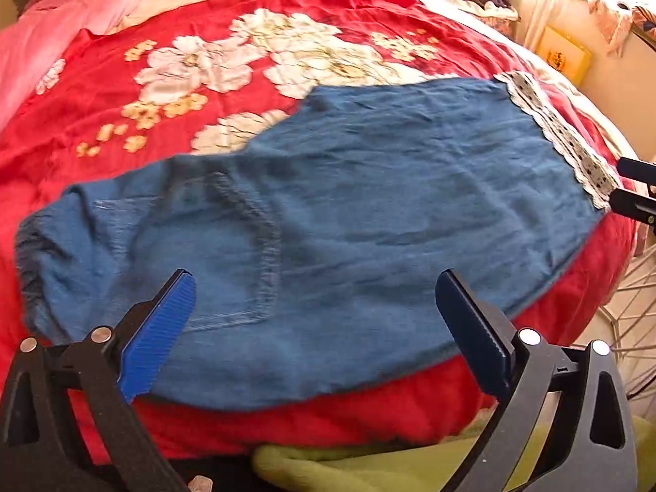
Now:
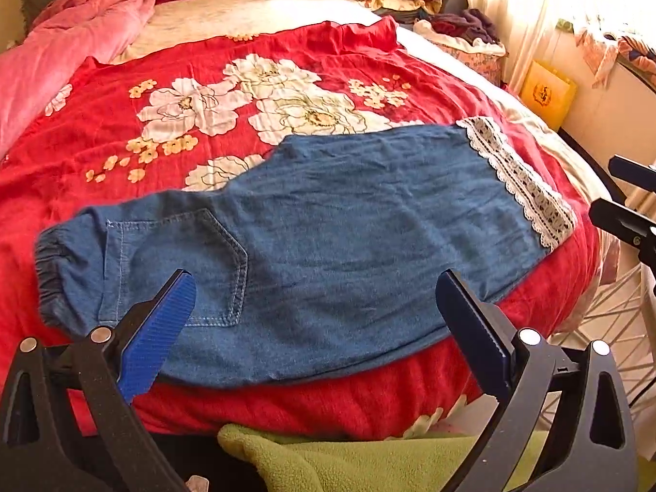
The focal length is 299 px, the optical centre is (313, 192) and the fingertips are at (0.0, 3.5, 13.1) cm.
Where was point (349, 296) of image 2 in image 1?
[412, 276]
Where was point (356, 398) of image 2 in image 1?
[418, 400]
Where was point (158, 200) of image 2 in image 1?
[162, 169]
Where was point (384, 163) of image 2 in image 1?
[430, 117]
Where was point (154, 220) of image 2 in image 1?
[156, 194]
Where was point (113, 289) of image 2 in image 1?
[107, 291]
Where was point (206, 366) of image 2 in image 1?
[234, 380]
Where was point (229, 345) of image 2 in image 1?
[261, 347]
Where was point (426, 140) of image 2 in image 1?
[469, 93]
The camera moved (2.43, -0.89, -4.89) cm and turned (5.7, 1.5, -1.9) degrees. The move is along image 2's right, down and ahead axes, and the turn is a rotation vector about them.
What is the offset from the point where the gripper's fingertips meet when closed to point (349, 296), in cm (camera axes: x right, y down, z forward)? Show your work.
Match in image 1: (412, 276)
Lens distortion: small
Without the rotation = (412, 276) rotated by (-5.7, -1.5, 1.9) degrees = (403, 312)
Shift in x = 403 - 349 = 54 px
Pixels from centre = 403 - 313 = 90 px
Depth = (focal length * move right - pixels from centre * move ahead) / shift = (299 * 2.43 - 90 * (-4.89)) / 54 = (726.57 - (-440.1)) / 54 = 1166.67 / 54 = 21.6 cm
Right of the camera ≈ 2.7 cm
Down from the camera ≈ 8.0 cm
Offset = (right, down, depth) - fingertips = (2.7, 8.0, 21.6) - (0.0, 3.5, 13.1) = (2.7, 4.5, 8.5) cm
Would closing now pinch that exact spot? no
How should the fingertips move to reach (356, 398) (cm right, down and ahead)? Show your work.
Match in image 1: (418, 400)
Lens distortion: too large to triangulate
Depth ≈ 17.6 cm
Right of the camera ≈ 3.1 cm
Down from the camera ≈ 14.9 cm
Offset = (right, down, depth) - fingertips = (3.1, 14.9, 17.6) - (0.0, 3.5, 13.1) = (3.1, 11.4, 4.5) cm
Would closing now pinch that exact spot? no
